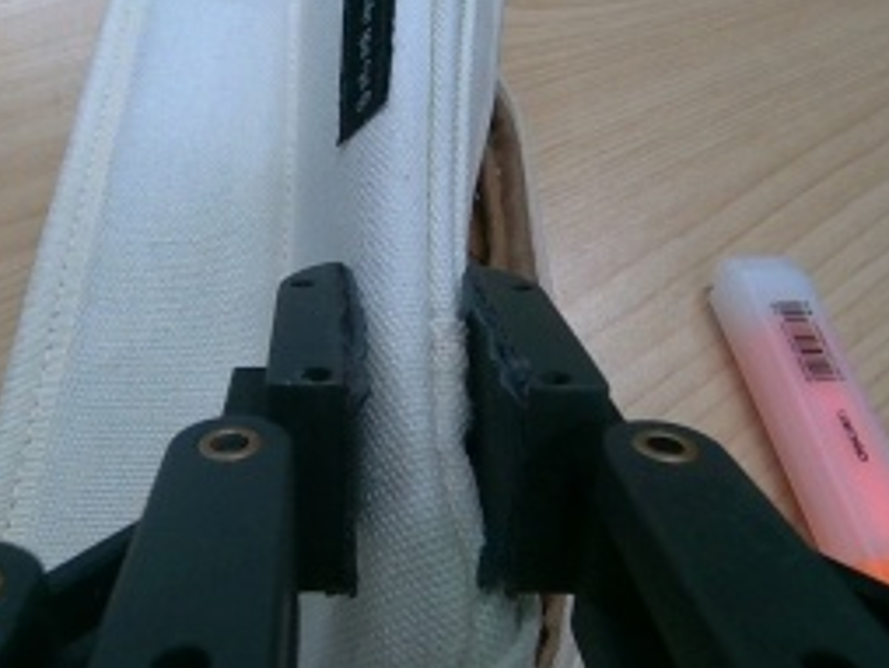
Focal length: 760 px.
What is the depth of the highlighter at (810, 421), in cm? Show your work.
True size: about 2.3 cm
Opposite edges: (770, 440), (862, 397)
Size in pixels = sqrt((862 - 770)^2 + (440 - 397)^2) = 102 px
Depth = focal length * true size / size in pixels = 760 * 2.3 / 102 = 17.1 cm
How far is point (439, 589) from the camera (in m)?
0.092
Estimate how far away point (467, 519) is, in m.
0.095
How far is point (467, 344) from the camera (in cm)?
10.5
